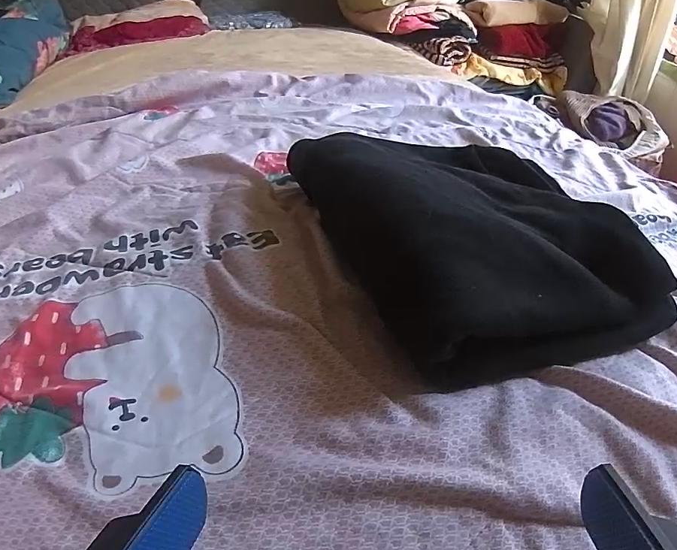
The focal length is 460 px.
> Camera distance of the surface at (478, 407)? (Unit: inches) Tell me briefly.
Around 8.3 inches.
> Camera-to-folded black fleece garment at (482, 258) range? (Unit: inches) Answer in a sentence.
I'd estimate 8.9 inches.
> Which one is more in the foreground, the surface at (530, 173) or the surface at (340, 83)? Tell me briefly.
The surface at (530, 173), I think.
